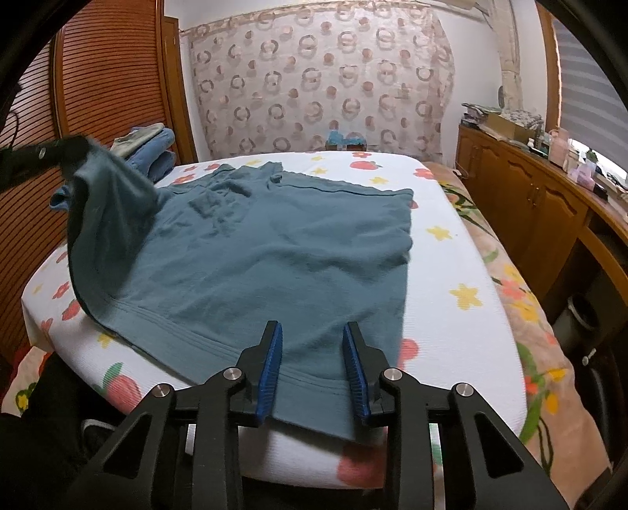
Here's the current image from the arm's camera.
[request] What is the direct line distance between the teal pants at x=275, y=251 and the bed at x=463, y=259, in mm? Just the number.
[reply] 150
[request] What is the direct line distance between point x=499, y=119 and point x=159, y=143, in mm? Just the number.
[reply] 1848
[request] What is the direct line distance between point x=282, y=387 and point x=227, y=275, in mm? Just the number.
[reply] 99
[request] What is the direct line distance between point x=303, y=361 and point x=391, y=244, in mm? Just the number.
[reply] 116
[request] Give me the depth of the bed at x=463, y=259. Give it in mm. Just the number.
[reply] 174
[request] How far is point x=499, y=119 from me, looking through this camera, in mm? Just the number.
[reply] 1061
